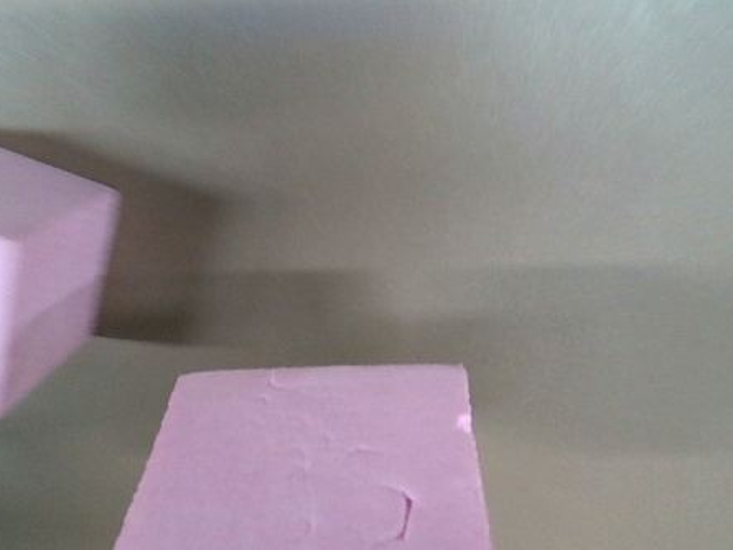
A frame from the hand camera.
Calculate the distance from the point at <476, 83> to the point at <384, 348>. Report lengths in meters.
0.097 m

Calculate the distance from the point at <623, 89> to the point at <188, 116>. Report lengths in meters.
0.136 m

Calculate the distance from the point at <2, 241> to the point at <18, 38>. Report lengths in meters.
0.075 m

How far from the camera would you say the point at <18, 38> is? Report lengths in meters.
0.207 m

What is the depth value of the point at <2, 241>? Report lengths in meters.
0.174 m

